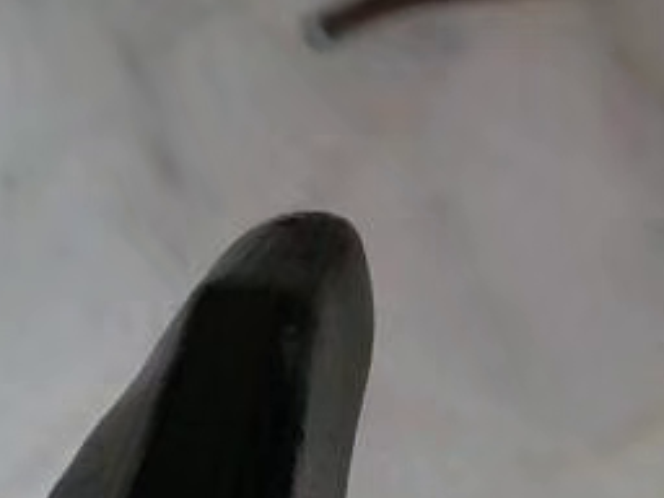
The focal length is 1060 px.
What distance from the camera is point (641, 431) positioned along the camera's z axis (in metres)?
0.636

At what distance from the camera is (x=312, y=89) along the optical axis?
725 millimetres

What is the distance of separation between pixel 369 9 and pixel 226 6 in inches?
4.29

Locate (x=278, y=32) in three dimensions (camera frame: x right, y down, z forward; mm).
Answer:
(-36, -154, 748)

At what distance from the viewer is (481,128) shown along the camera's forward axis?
2.264ft

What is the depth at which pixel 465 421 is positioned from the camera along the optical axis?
65.7cm

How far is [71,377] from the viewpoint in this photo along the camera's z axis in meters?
0.717

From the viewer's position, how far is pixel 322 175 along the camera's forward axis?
2.315 feet

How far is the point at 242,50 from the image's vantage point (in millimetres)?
751

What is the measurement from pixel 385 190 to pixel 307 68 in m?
0.108

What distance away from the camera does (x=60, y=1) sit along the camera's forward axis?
0.805 meters

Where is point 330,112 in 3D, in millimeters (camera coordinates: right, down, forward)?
(0, -93, 716)

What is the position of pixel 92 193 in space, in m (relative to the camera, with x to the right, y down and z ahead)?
(-0.164, -0.040, 0.753)

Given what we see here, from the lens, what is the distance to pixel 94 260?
737mm

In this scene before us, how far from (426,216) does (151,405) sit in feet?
2.041

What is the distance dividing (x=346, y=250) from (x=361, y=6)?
2.169 feet
